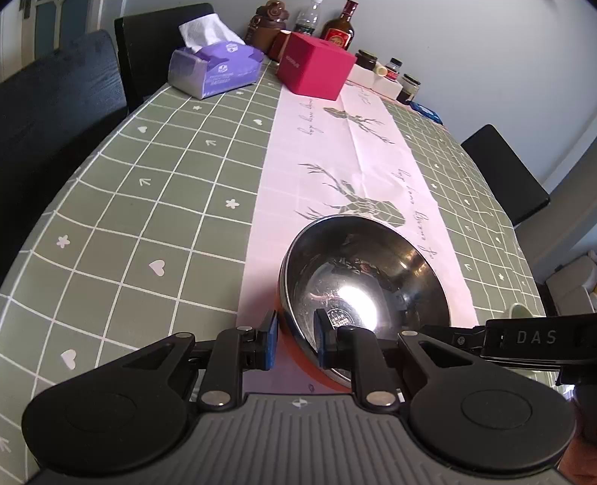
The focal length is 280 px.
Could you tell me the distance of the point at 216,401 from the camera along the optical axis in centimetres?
5.7

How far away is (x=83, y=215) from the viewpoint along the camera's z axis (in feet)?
0.683

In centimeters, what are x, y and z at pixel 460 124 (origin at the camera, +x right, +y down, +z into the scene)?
(64.7, -47.7, 92.1)

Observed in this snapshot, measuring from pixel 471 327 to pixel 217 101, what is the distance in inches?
19.80

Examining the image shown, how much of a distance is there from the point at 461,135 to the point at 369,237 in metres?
1.074

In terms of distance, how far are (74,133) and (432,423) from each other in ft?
1.344

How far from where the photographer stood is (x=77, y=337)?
150 mm

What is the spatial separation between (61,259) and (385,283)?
26.8cm

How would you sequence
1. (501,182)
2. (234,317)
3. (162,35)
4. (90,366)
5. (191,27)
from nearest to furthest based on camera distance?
(90,366) < (234,317) < (191,27) < (162,35) < (501,182)

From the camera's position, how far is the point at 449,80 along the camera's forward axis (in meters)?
0.789

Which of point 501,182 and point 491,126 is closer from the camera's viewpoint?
point 501,182

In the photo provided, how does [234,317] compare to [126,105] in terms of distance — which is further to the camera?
[126,105]

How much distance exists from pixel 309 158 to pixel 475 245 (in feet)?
1.045

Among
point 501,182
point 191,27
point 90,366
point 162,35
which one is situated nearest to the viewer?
point 90,366

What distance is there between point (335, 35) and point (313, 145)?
0.554 metres

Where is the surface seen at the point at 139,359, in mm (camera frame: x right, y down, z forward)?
(-49, 36, 72)

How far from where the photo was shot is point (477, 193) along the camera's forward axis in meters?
0.569

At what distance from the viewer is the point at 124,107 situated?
1.096ft

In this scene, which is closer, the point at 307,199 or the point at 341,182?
the point at 307,199

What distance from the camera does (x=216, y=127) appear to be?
359 millimetres

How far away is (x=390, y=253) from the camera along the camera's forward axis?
200 millimetres

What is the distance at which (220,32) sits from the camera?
0.367 m

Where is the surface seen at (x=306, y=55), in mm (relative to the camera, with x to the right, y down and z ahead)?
(16, -373, 469)
